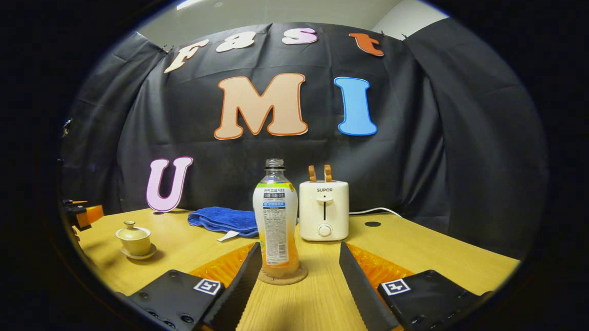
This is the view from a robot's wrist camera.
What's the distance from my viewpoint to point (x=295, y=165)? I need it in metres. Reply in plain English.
Seen from the camera, point (x=295, y=165) lies at a depth of 0.660 m.
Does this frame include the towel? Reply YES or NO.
YES.
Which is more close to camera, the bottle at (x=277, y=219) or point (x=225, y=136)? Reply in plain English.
The bottle at (x=277, y=219) and point (x=225, y=136) differ in depth, and the closer of them is the bottle at (x=277, y=219).
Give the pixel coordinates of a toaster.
(x=324, y=210)
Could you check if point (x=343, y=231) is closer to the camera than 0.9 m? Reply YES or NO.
YES.
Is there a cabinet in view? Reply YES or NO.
NO.
